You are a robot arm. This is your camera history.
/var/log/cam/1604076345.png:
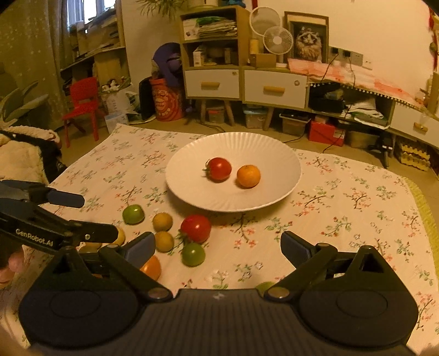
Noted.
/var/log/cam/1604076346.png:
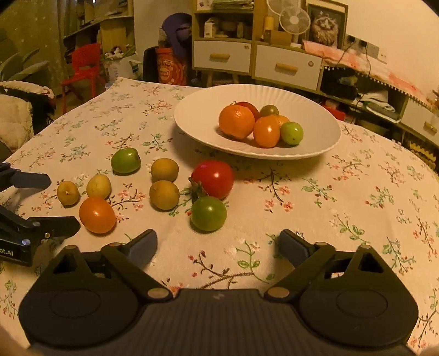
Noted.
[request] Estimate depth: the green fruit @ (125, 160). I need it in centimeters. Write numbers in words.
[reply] Twenty centimetres.
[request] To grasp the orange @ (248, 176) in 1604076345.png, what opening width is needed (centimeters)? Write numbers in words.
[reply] Four centimetres.
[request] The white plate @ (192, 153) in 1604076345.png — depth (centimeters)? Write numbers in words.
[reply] Thirty-seven centimetres.
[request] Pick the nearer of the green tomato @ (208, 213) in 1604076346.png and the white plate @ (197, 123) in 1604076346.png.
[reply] The green tomato.
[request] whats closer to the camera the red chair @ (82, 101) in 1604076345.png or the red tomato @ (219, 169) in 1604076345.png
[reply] The red tomato.
